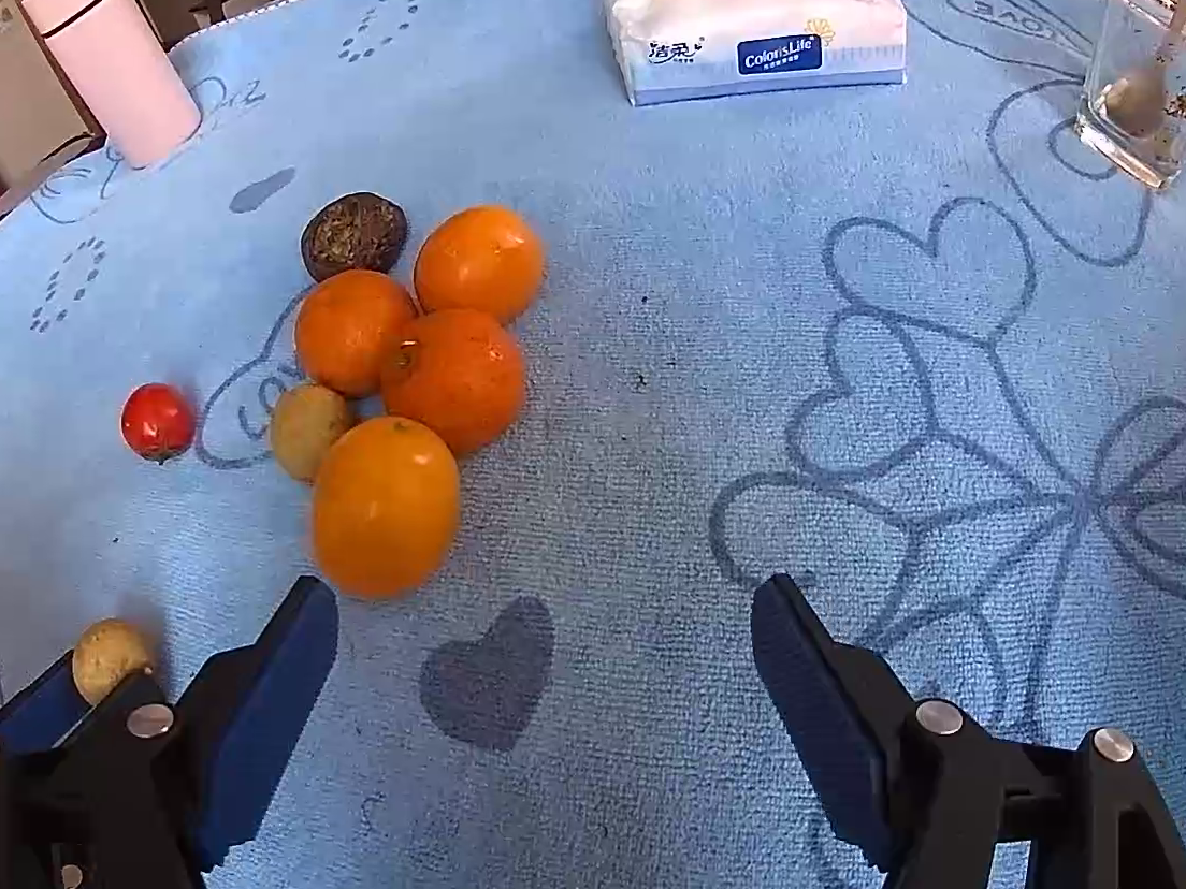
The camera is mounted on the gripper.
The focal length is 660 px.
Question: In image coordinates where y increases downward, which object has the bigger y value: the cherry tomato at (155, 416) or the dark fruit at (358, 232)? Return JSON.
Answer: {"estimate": "the cherry tomato"}

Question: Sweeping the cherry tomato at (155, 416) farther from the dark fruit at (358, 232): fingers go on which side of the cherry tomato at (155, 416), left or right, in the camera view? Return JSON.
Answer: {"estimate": "right"}

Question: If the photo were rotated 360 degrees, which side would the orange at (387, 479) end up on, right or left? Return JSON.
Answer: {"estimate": "left"}

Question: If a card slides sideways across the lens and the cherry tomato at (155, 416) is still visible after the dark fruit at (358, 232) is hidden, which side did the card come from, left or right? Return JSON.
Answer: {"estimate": "right"}

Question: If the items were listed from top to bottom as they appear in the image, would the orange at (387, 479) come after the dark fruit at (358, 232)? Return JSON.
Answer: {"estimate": "yes"}

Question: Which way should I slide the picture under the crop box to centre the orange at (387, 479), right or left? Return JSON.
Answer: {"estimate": "right"}

